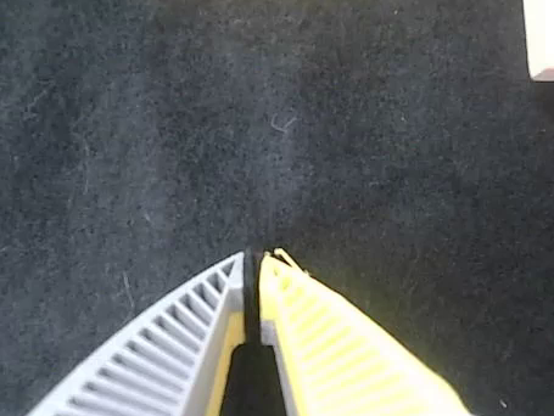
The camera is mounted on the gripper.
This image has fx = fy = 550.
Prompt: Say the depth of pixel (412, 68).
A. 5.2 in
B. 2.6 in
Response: A

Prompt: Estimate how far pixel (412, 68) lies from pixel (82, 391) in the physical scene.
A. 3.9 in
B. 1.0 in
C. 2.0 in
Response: A

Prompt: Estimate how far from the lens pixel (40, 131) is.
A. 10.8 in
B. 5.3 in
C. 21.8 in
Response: B

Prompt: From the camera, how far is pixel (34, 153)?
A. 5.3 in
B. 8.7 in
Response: A

